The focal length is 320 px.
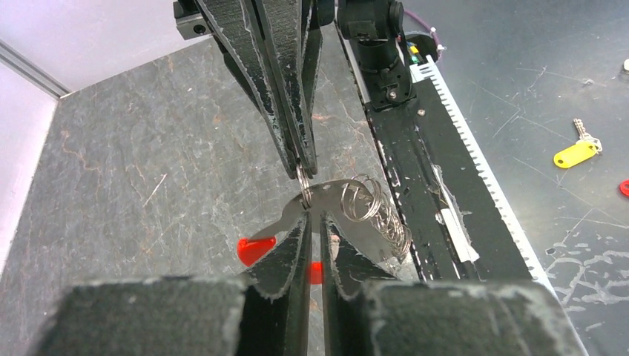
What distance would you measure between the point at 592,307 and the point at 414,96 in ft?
1.11

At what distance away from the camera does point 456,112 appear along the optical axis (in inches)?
18.56

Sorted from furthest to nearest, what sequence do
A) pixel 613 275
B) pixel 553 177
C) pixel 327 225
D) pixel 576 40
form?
pixel 576 40
pixel 553 177
pixel 613 275
pixel 327 225

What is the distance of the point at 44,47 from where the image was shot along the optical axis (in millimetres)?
727

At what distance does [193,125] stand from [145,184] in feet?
0.46

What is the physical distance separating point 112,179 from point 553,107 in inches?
29.26

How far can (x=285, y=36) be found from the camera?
11.3cm

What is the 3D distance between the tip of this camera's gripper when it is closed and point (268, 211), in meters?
0.34

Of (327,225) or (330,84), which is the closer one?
(327,225)

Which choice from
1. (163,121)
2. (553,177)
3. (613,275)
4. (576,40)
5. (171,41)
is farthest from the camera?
(171,41)

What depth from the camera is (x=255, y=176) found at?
0.52 meters

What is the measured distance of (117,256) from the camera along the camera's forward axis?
521 mm

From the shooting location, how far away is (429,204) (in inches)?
16.58

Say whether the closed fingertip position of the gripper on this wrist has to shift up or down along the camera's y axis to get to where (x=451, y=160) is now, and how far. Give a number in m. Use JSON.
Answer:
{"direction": "up", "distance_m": 0.044}

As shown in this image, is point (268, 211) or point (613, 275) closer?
point (613, 275)

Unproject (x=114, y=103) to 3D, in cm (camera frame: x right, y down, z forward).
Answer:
(-46.4, -17.1, 72.0)

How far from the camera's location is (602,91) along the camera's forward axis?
1.393 feet

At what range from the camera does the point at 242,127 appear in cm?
57.7

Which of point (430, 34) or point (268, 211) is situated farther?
point (430, 34)

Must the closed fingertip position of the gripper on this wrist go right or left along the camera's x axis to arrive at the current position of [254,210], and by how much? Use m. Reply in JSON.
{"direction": "left", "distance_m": 0.097}

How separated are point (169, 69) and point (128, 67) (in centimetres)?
16.4

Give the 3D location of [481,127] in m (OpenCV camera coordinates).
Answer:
(0.227, -0.072, 0.449)

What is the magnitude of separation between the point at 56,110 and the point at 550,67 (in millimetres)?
1025

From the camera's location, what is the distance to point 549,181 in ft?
1.28

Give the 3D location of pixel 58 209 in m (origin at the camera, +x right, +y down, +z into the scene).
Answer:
(-0.502, 0.059, 0.612)

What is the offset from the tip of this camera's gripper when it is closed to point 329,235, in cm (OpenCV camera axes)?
(0.6, 0.1, -3.6)

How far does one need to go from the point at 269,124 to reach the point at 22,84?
3.073 ft
